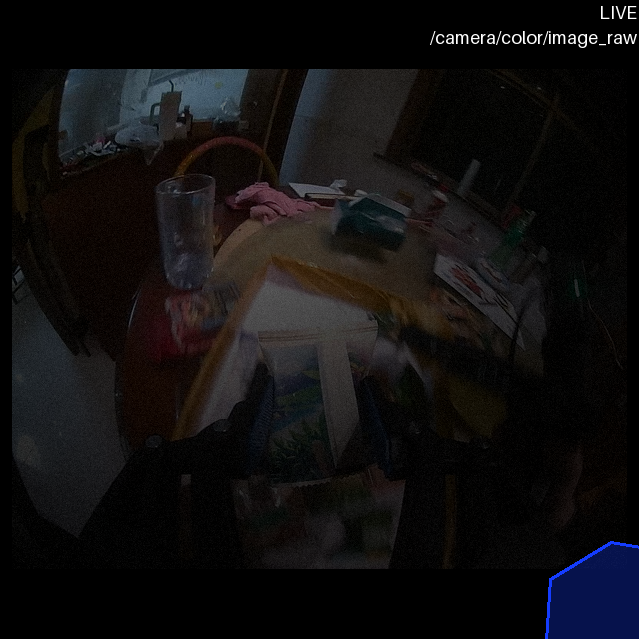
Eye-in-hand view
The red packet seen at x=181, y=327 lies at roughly 23 cm from the camera.
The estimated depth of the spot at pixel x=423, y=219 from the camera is 70 cm.
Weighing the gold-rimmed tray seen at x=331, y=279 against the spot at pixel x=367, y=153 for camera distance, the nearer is the gold-rimmed tray seen at x=331, y=279.
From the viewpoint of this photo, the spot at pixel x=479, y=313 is 43 cm away.
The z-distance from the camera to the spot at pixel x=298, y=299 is 29 cm.
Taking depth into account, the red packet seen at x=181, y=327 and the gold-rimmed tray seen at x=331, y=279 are 18 cm apart.
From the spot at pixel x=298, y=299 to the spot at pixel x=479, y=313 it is 40 cm.
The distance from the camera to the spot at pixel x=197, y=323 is 23 cm.
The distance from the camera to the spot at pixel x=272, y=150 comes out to 130 cm.
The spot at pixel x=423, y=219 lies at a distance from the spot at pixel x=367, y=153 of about 99 cm.
